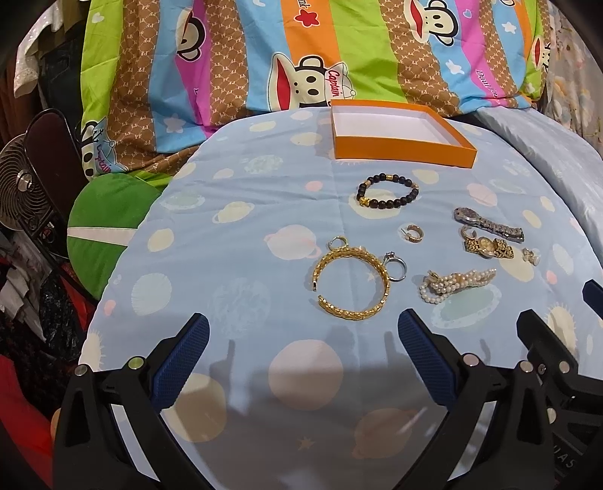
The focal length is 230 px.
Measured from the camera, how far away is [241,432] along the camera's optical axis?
106 mm

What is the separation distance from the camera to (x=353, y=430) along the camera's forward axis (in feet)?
0.34

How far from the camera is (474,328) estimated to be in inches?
5.03

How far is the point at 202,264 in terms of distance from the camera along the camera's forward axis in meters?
0.20

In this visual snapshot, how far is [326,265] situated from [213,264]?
0.323ft

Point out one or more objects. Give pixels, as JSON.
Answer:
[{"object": "silver ring", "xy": [395, 267]}, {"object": "gold bangle", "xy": [348, 281]}]

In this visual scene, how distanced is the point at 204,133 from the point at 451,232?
612 millimetres

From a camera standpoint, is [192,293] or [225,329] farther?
[192,293]

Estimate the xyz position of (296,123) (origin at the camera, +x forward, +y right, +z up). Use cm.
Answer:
(38.6, -0.9, 22.3)

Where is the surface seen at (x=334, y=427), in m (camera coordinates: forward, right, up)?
(0.105, 0.020, -0.108)

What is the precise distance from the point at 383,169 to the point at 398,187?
0.04 metres

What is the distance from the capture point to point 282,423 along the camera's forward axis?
11.0 cm

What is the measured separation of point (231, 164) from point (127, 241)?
0.938 ft

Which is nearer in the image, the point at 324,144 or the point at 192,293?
the point at 192,293

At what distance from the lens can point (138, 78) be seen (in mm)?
332

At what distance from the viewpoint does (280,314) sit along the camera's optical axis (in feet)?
0.52

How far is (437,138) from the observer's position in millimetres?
322

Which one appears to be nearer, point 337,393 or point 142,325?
point 337,393
